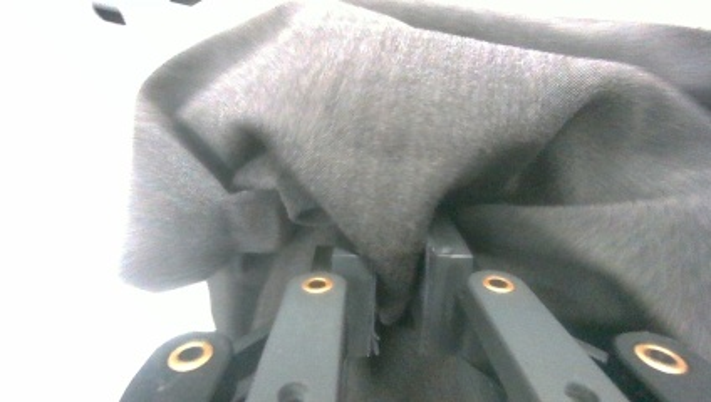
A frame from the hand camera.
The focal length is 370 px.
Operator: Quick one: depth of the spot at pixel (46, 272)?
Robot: 260 millimetres
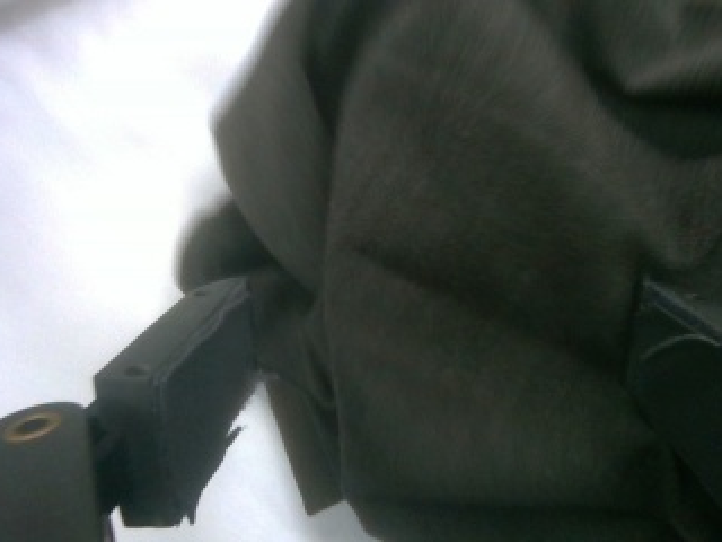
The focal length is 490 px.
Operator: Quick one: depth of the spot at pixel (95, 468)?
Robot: 57 millimetres
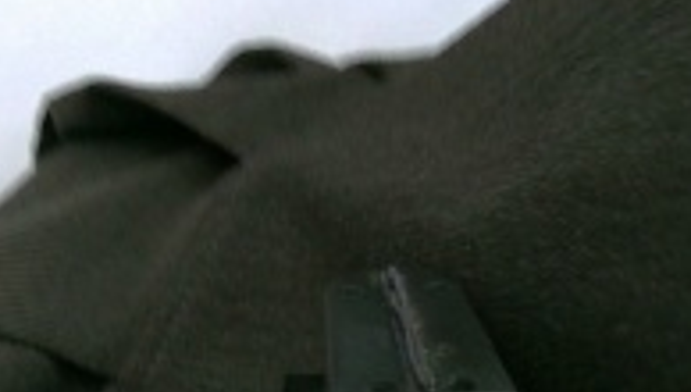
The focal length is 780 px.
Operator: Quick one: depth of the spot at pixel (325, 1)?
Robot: 381 millimetres
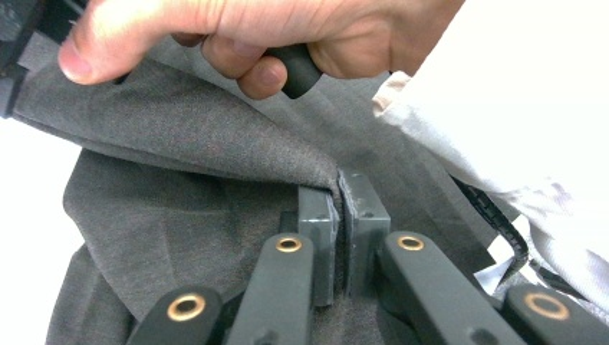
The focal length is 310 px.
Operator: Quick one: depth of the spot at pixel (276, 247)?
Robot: 71 millimetres
